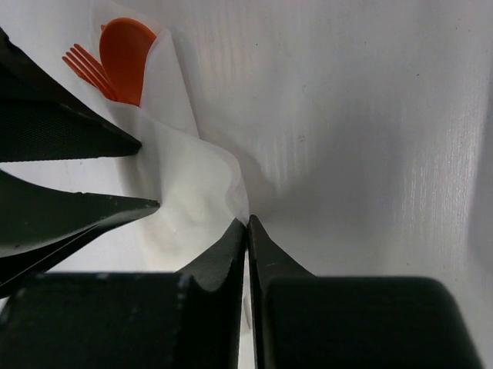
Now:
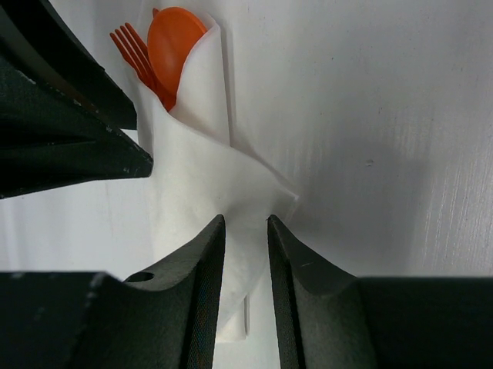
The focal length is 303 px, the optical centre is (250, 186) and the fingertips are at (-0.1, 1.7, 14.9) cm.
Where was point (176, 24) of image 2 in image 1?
[126, 34]
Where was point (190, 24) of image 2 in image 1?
[139, 31]
